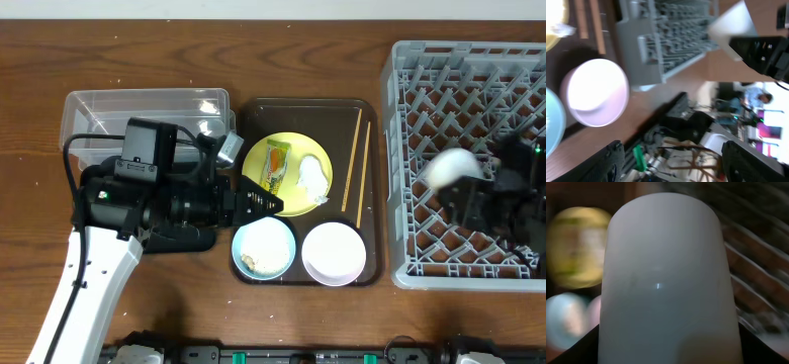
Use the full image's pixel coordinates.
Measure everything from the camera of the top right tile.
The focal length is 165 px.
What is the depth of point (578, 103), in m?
0.29
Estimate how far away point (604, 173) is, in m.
0.07
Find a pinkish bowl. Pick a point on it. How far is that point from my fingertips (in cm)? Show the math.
Where the fingertips would meet: pixel (671, 149), depth: about 9.5 cm
Pinkish bowl: pixel (596, 91), depth: about 32.5 cm
Forward = object depth - fingertip depth = 32.5 - 9.5 = 23.0 cm
Right of the fingertips: about -15.1 cm
Down from the fingertips: about -3.4 cm
Distance = sqrt(forward^2 + right^2 + down^2) = sqrt(23.0^2 + (-15.1)^2 + (-3.4)^2) = 27.7 cm
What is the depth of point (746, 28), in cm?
28.6
